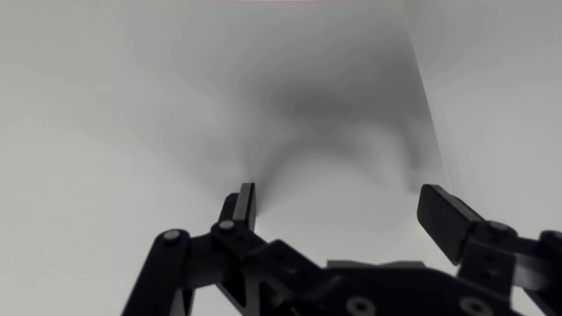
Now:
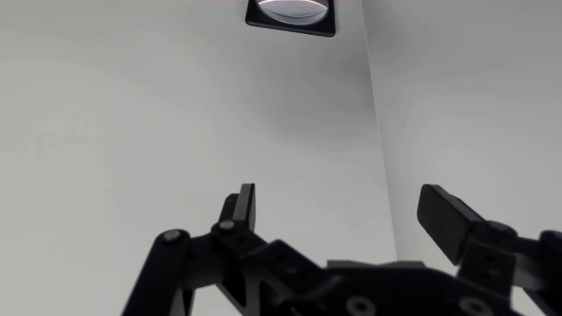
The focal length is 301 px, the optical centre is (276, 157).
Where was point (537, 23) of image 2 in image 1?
out of view
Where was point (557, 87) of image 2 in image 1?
out of view
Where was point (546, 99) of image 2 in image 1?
out of view
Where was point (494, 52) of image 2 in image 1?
out of view
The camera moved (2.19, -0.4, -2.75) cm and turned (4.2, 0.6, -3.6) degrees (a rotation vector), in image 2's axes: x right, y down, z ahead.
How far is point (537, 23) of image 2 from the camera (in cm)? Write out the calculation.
Match in image 1: out of view, so can't triangulate
Estimated depth ≈ 40.2 cm
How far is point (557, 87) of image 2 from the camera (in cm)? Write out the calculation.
Match in image 1: out of view, so can't triangulate
Estimated depth ≈ 35.6 cm
